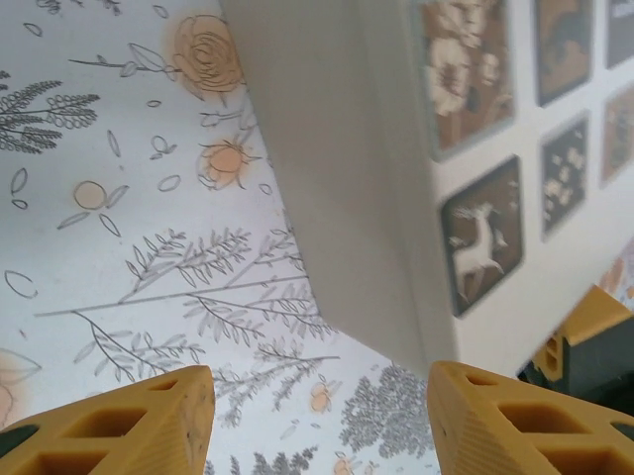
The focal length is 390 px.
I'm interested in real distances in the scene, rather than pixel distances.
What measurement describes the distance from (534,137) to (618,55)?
66mm

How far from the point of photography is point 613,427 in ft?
0.202

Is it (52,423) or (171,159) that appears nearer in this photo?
(52,423)

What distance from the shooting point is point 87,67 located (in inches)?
4.71

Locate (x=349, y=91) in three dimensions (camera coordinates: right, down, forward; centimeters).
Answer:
(1.0, -3.9, 10.5)

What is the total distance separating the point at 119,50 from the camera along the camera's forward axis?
124 millimetres

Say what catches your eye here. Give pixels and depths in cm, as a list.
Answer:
- flowered table (119,246): 13.5 cm

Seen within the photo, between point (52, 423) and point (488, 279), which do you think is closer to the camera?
point (52, 423)

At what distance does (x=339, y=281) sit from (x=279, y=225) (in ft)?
0.119

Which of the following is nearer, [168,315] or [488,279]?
[488,279]

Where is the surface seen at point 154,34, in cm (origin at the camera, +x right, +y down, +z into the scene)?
(-5.3, -6.8, 12.9)

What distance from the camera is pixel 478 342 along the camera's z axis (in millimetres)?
124

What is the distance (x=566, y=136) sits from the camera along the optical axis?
0.438 feet

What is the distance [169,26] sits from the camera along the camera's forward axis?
0.131 meters

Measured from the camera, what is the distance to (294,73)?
122mm

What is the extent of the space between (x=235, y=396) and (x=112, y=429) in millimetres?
107

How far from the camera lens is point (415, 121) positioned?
0.091 metres

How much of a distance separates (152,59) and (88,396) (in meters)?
0.119
